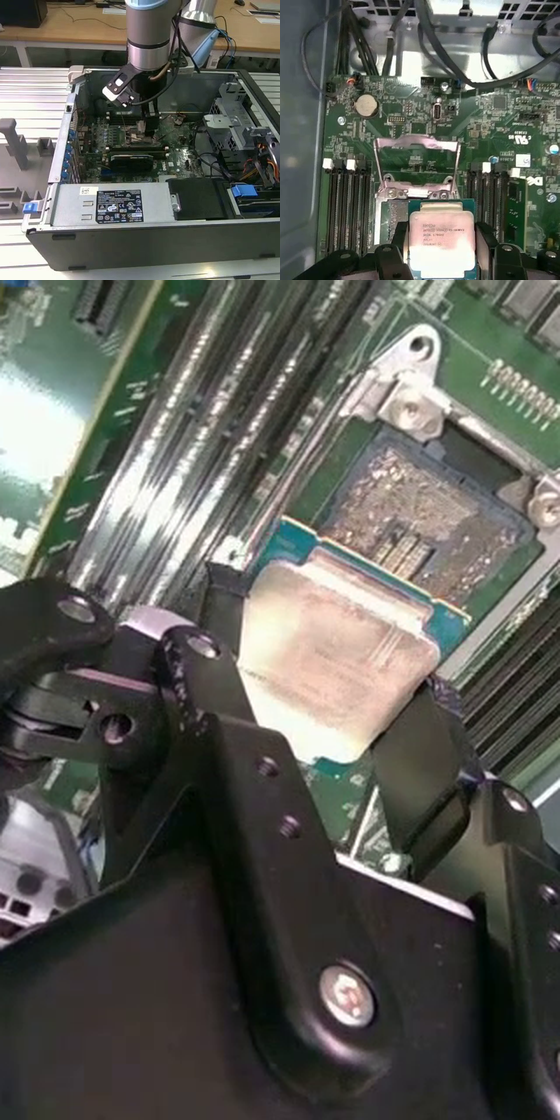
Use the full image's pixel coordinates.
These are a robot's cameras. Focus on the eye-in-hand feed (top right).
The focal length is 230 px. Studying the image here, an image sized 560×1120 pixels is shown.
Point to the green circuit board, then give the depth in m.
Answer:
[488, 123], 0.211 m

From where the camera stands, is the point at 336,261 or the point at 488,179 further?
the point at 488,179

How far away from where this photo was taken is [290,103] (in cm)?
17.3

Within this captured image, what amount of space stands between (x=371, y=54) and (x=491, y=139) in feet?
0.471

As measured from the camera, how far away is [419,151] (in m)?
0.212

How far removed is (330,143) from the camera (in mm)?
218

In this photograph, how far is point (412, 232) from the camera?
0.151m

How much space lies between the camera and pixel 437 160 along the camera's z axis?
211mm

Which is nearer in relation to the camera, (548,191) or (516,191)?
(516,191)

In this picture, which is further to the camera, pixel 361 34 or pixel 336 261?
pixel 361 34

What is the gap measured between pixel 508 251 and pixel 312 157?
17.2 cm

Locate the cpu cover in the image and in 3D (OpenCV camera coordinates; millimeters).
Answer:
(412, 140), at (-6, 0, 212)

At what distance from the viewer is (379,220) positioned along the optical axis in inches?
8.18

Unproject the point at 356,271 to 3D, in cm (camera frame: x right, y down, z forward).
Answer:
(-2.7, 5.7, 10.0)

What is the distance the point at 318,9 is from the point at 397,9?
7.0cm

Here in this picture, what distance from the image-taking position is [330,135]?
0.717ft

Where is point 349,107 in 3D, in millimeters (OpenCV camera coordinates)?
(-66, -30, 220)

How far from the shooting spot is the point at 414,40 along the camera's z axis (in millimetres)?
235

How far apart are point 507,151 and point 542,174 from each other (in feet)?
0.124
